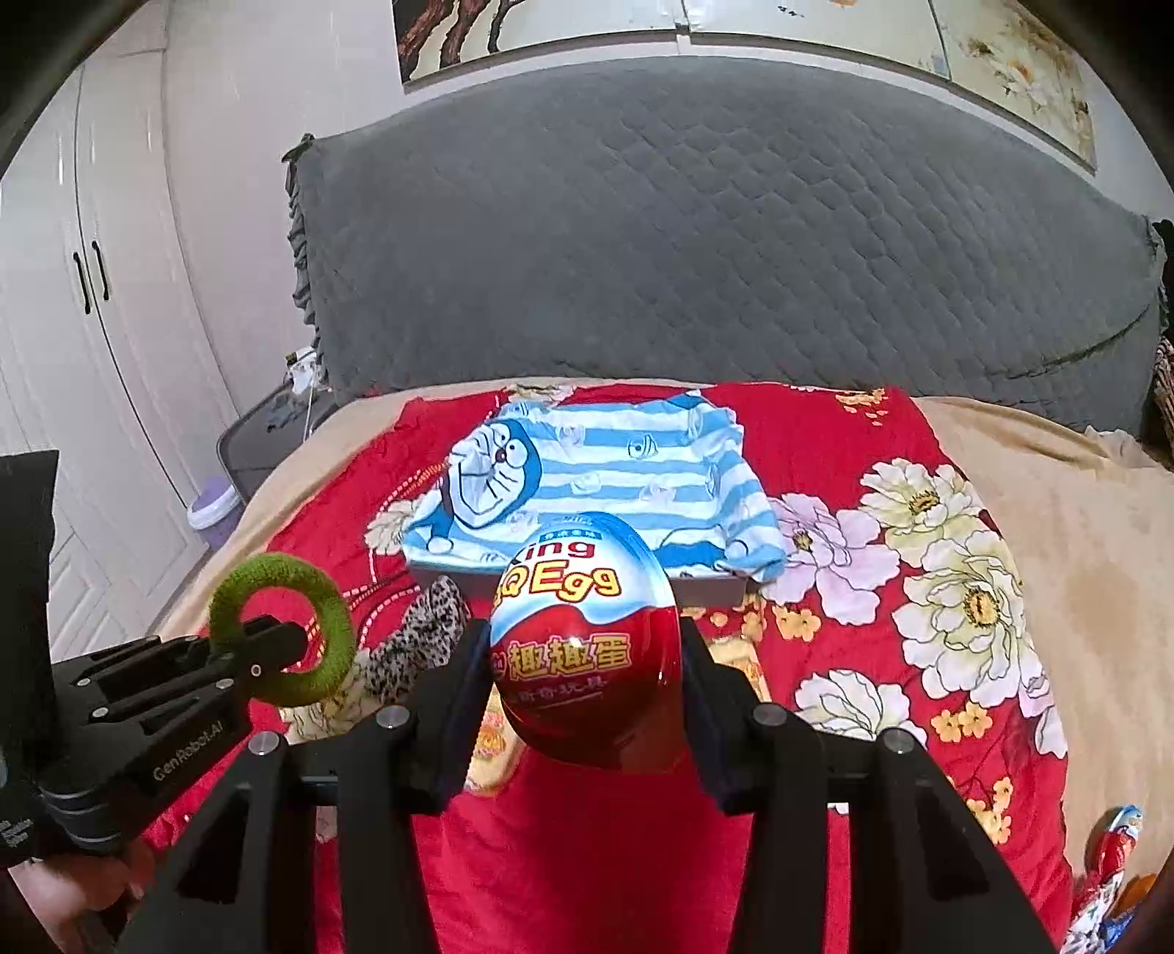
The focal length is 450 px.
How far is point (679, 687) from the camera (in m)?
0.100
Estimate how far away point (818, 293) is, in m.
0.592
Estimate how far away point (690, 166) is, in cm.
52.9
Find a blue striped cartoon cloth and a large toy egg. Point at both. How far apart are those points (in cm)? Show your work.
Blue striped cartoon cloth: at (662, 465), depth ~ 49.8 cm
Large toy egg: at (585, 630), depth ~ 9.5 cm
Offset in the image plane ~ 11.7 cm
Depth offset = 49.8 - 9.5 = 40.3 cm
Distance = sqrt(offset in the image plane**2 + depth offset**2) = sqrt(11.7**2 + 40.3**2) = 42.0 cm
